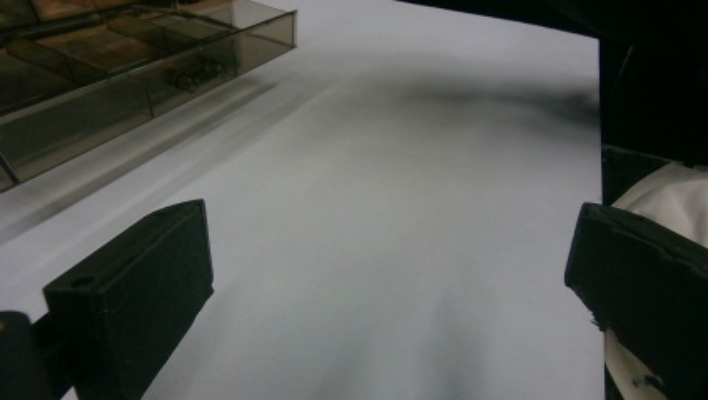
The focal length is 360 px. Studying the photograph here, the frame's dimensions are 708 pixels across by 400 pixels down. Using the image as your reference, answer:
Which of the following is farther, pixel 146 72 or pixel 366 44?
pixel 366 44

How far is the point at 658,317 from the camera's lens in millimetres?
67

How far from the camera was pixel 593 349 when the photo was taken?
15.3cm

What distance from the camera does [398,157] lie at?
0.252m

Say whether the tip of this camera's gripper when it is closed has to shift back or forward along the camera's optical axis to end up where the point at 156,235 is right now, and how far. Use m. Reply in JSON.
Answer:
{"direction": "back", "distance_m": 0.041}

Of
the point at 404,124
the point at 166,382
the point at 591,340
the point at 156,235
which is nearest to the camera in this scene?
the point at 156,235

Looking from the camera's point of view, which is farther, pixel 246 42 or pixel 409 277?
pixel 246 42

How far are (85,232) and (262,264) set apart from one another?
94 millimetres

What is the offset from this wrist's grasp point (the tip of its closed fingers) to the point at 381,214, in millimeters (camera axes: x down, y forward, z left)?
(0, 95, -6)

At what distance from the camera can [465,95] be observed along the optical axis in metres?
0.335

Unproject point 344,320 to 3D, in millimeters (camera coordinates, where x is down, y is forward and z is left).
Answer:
(52, 156, 4)

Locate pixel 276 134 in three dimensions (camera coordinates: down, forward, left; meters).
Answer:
(-0.049, 0.266, 0.057)

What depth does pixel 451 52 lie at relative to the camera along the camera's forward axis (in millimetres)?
419

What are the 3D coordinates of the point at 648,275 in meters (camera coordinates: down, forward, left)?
(0.014, 0.069, -0.056)

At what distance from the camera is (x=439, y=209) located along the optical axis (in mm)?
215

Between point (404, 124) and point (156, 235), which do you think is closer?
point (156, 235)

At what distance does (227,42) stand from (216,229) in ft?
0.426

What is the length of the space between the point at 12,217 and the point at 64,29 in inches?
8.70

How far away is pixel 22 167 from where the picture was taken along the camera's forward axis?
163 millimetres

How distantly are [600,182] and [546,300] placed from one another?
0.125m

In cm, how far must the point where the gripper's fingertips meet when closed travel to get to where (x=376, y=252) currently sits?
7.5

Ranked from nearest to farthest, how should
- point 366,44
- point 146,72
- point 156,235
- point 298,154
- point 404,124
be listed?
point 156,235 → point 146,72 → point 298,154 → point 404,124 → point 366,44

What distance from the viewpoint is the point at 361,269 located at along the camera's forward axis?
177mm

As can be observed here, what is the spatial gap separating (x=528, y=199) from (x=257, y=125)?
19.5cm

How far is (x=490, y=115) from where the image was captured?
1.013ft

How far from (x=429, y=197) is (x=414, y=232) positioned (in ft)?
0.110

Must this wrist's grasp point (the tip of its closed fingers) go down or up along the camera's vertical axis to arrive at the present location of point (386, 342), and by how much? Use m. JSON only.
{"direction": "down", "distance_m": 0.051}
